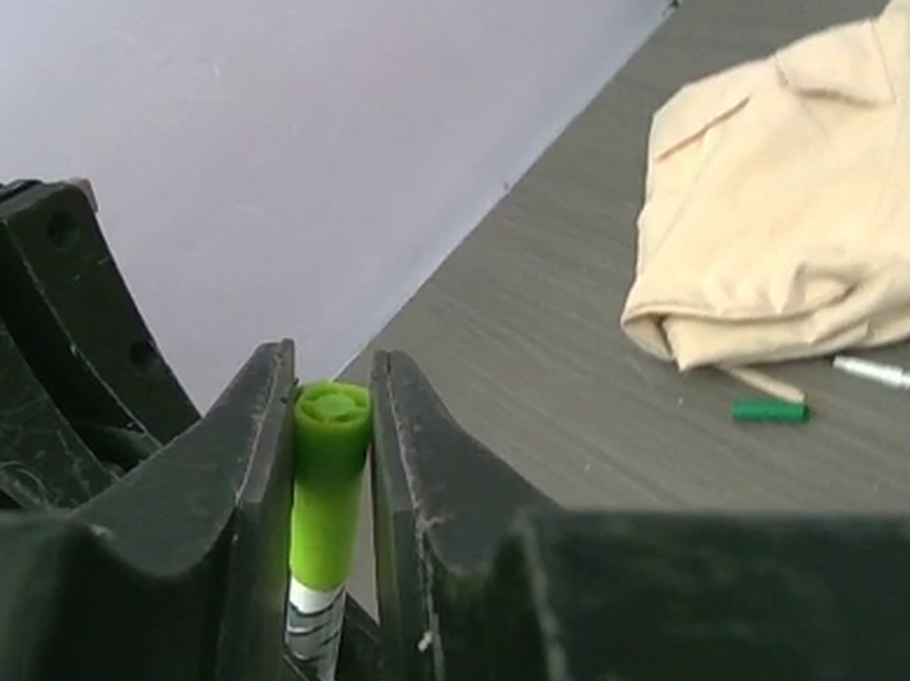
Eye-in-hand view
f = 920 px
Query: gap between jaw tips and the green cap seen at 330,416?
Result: About 1.6 cm straight-line.
